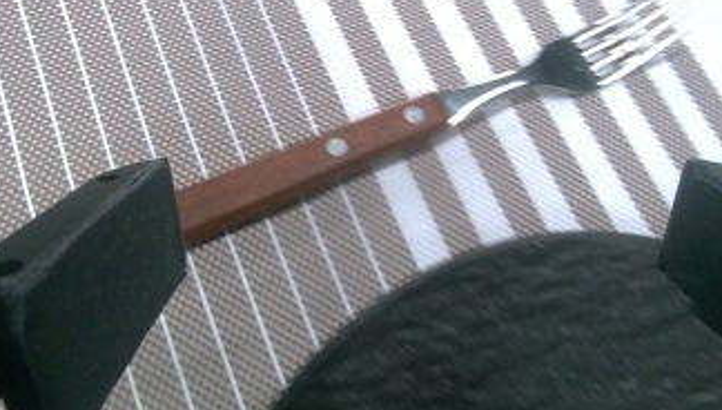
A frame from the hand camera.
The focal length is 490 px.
Input: How much more distant than point (145, 250) is point (500, 101)?
Output: 9.0 cm.
Input: Which is at less depth: point (235, 279) or point (266, 83)?
Output: Point (235, 279).
Input: Report the depth value at point (406, 297).
Output: 12.3 cm.
Input: quick check: point (711, 16) or point (491, 159) closer to cam?
Output: Point (491, 159).
Input: How much distance lies between point (491, 159) and point (711, 16), point to point?
Output: 11.8 cm.
